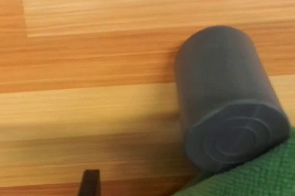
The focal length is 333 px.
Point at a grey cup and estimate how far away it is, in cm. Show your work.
Location: (226, 93)
Edges: (181, 115), (267, 75)
Size in pixels = sqrt((267 - 181)^2 + (115 - 75)^2) = 95 px
Actual size ≈ 4.3 cm
Depth = focal length * actual size / size in pixels = 333 * 4.3 / 95 = 15.1 cm
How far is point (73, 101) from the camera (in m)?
0.202
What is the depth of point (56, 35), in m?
0.192
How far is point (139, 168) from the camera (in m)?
0.214
